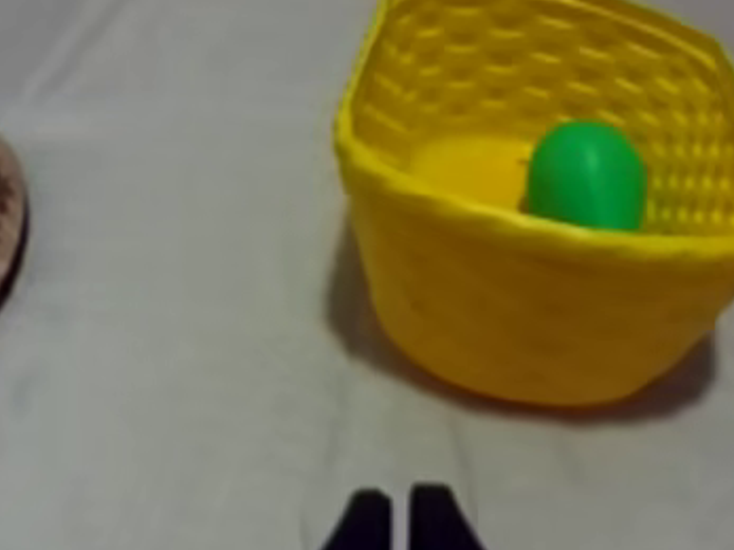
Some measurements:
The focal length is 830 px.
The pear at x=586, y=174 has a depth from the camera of 38.0 centimeters.
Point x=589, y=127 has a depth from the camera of 39.5 centimeters.
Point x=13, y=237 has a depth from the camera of 37.4 centimeters.
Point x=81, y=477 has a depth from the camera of 29.5 centimeters.
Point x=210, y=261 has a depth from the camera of 38.7 centimeters.
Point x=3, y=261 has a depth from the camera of 36.3 centimeters.
